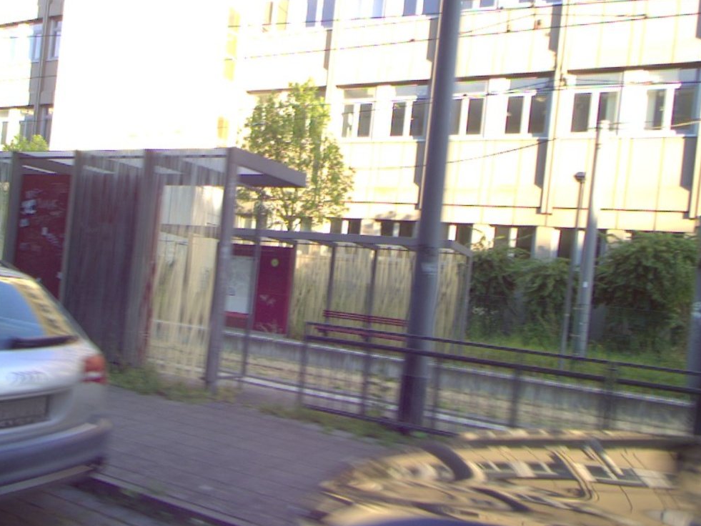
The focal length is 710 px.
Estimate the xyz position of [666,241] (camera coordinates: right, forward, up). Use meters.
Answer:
(8.93, 22.05, 0.55)

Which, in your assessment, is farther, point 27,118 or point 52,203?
point 27,118

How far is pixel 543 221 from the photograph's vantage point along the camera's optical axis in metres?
26.1

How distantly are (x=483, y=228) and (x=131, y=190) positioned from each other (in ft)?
64.9

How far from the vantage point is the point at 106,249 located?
866cm

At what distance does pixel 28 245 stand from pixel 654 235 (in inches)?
752

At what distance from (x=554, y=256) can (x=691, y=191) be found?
14.6 feet

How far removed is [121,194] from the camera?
8641mm

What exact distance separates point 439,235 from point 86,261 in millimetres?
4575

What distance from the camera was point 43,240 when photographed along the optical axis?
9.15 m

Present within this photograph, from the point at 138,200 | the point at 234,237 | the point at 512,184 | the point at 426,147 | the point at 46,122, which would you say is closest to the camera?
the point at 426,147

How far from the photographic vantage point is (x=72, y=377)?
3572 mm

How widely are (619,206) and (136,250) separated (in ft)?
67.1

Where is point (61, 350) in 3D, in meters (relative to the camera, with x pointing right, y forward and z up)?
(-1.55, 3.57, -0.45)

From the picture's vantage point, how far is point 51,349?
139 inches

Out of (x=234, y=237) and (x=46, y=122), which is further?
(x=46, y=122)

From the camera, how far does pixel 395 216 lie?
2824cm

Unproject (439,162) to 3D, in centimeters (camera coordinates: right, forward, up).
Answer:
(81, 701, 92)

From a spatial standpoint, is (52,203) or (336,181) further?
(336,181)

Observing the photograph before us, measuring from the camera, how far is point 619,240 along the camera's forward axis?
22582mm

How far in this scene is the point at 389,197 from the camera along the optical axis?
93.0ft

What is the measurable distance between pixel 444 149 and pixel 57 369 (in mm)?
4630

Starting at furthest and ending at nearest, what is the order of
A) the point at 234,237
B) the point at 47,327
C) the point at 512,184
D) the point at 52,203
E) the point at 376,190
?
1. the point at 376,190
2. the point at 512,184
3. the point at 52,203
4. the point at 234,237
5. the point at 47,327
